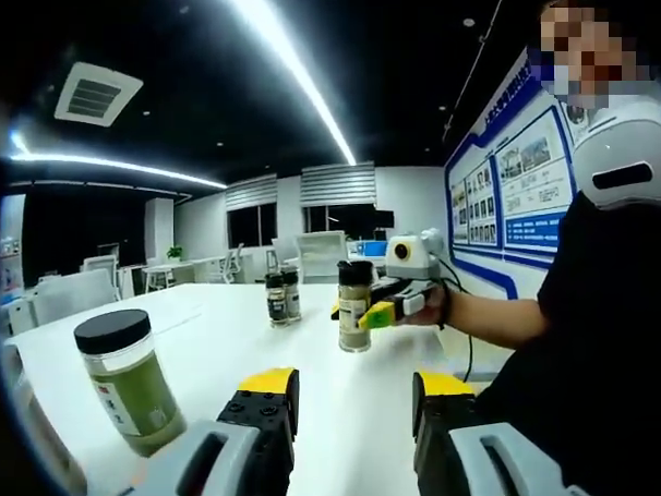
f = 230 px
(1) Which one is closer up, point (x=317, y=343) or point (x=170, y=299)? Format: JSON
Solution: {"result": "point (x=317, y=343)"}
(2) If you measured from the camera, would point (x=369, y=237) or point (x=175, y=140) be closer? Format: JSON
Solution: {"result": "point (x=175, y=140)"}
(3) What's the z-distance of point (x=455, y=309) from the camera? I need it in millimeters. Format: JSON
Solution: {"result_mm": 326}
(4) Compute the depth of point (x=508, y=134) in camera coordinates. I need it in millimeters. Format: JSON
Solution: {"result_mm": 1490}
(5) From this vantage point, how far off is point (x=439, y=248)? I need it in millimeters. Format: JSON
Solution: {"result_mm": 314}
